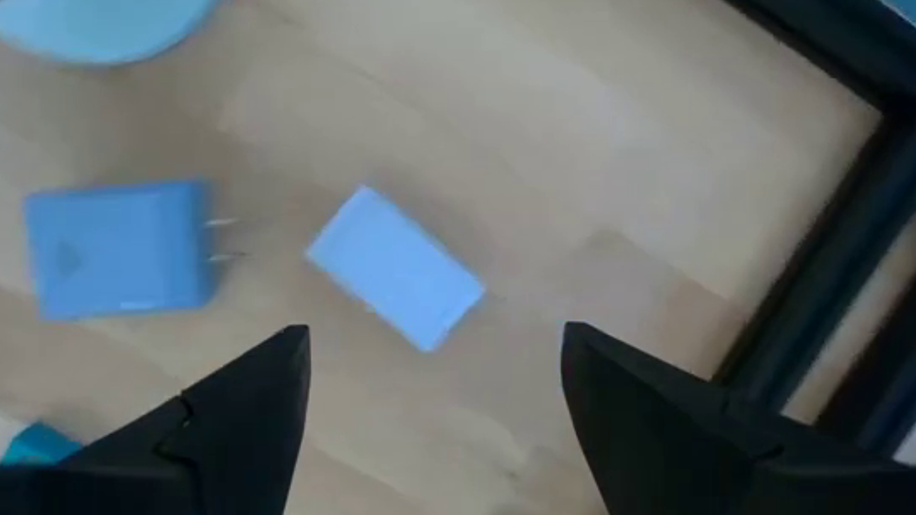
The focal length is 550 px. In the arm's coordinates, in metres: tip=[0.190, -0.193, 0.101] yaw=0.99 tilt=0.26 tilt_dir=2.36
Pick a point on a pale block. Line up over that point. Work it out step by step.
Pale block: at (396, 289)
Going straight down, the gripper lands at: (403, 276)
Offset right in the image ≈ -0.003 m
Offset up in the image ≈ -0.005 m
Image right, in the arm's axes = (cos(yaw), sin(yaw)) = (cos(0.99), sin(0.99)) = (0.549, 0.836)
Image up, in the arm's axes = (-sin(yaw), cos(yaw)) = (-0.836, 0.549)
Move = offset right × image right + offset up × image up = -0.003 × (0.549, 0.836) + (-0.005) × (-0.836, 0.549) = (0.003, -0.005) m
Target = tip + move = (0.190, -0.193) + (0.003, -0.005) = (0.193, -0.198) m
Distance to move = √(0.003² + (-0.005)²) = 0.006 m
Already lined up (within 0.02 m)? 0.006 < 0.02, so yes
